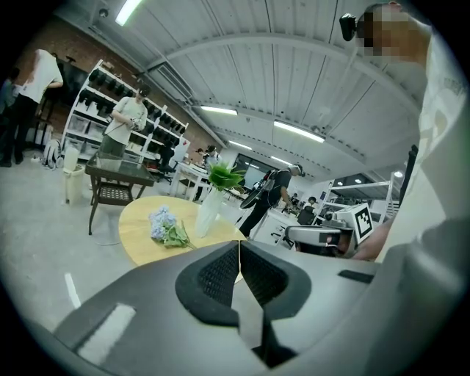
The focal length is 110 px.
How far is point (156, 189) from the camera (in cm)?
226.3
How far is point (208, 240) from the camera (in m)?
0.436
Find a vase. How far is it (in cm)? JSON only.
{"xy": [208, 211], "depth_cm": 40.7}
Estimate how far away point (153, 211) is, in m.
0.418
